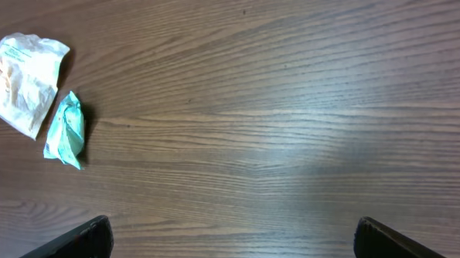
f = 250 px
The green packet lies to the gripper's left.
The gripper's remaining advance to be level with the green packet is 29.9 cm.
